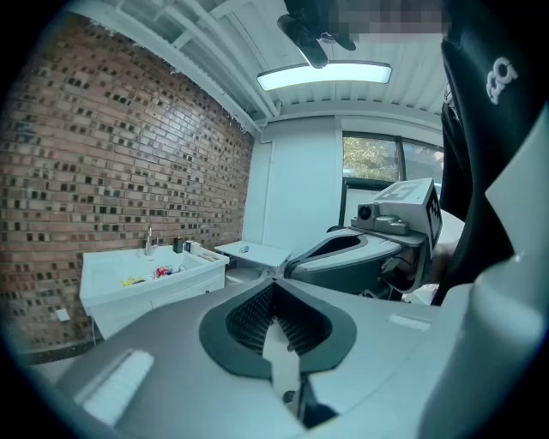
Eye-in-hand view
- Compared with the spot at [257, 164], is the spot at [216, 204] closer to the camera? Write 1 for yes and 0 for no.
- 1
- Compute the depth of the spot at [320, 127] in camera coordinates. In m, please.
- About 1.68 metres.
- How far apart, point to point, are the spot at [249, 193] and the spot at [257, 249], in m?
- About 0.94 metres.
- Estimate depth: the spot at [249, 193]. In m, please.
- About 2.09 metres.
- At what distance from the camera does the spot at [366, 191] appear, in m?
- About 1.70 metres.
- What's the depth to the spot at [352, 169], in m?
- About 1.77 metres.
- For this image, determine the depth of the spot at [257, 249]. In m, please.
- About 1.70 metres.
